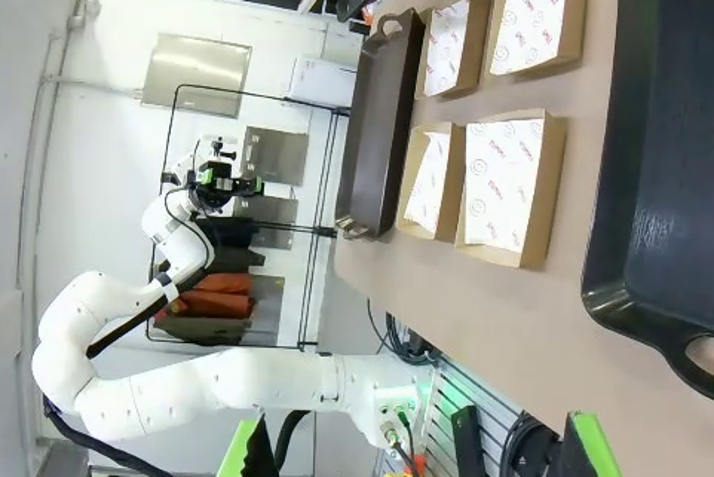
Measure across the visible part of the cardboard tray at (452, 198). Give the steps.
Real size ≈ 15.4 cm
Edges: (425, 239), (440, 124)
Apparent size = √((440 − 425)² + (239 − 124)²) = 116 px
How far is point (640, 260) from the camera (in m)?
0.367
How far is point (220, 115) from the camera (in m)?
4.024
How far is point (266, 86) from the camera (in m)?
4.091
